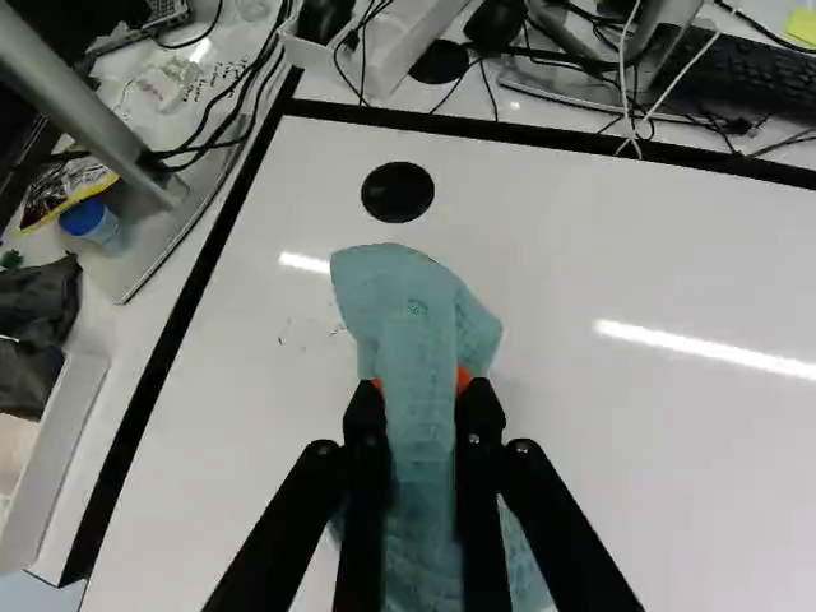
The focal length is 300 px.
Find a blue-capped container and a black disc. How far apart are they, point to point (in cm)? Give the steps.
Blue-capped container: at (89, 219), depth ~ 39.2 cm
Black disc: at (398, 191), depth ~ 36.8 cm
Difference across the image ~ 41.4 cm
Depth difference = 39.2 - 36.8 = 2.4 cm
Total distance = sqrt(difference across the image**2 + depth difference**2) = sqrt(41.4**2 + 2.4**2) = 41.5 cm
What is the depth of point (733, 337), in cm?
29.7
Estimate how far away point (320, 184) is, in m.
0.377
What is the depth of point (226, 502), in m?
0.277
